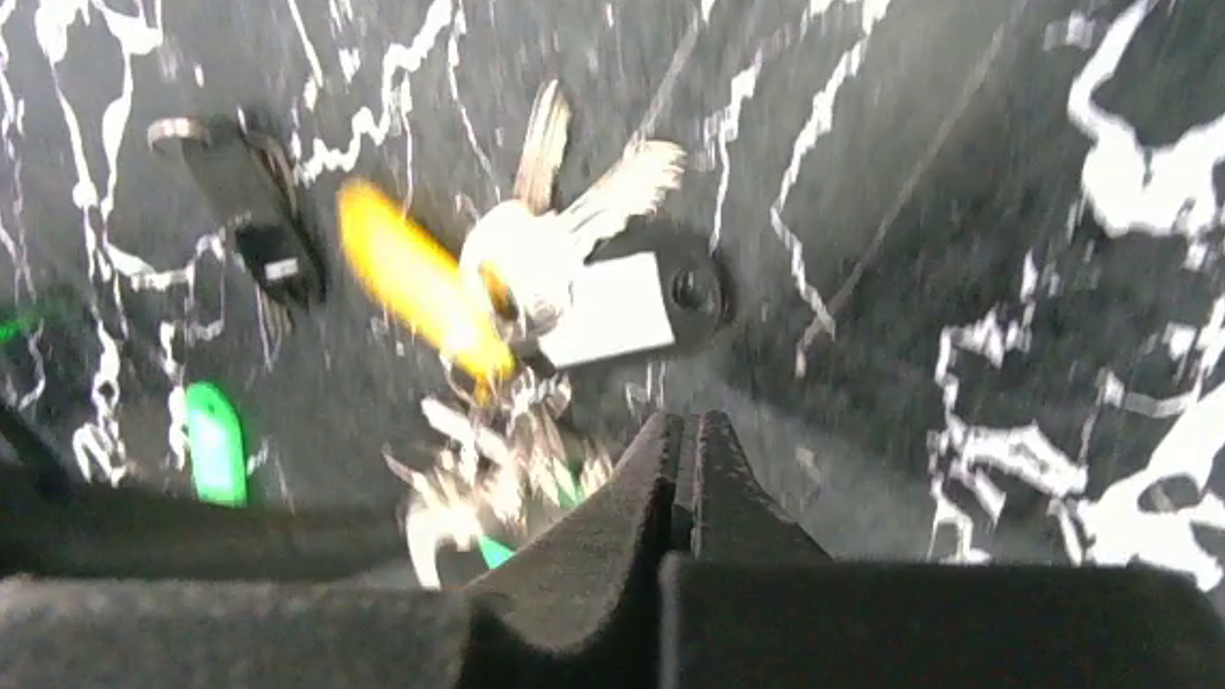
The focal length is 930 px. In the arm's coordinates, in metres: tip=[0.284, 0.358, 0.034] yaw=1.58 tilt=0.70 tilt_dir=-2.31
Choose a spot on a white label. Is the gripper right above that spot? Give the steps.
White label: pixel (614, 323)
Going straight down, the gripper lands at: (737, 388)
Offset right in the image ≈ -0.026 m
Offset up in the image ≈ 0.006 m
Image right, in the arm's axes = (cos(yaw), sin(yaw)) = (cos(1.58), sin(1.58)) = (-0.009, 1.000)
Image up, in the arm's axes = (-sin(yaw), cos(yaw)) = (-1.000, -0.009)
Move = offset right × image right + offset up × image up = -0.026 × (-0.009, 1.000) + 0.006 × (-1.000, -0.009) = (-0.006, -0.026) m
New position = tip + move = (0.284, 0.358) + (-0.006, -0.026) = (0.278, 0.332) m
Distance to move = √((-0.006)² + (-0.026)²) = 0.027 m
Lined up (within 0.02 m)? 0.027 ≥ 0.02, so no
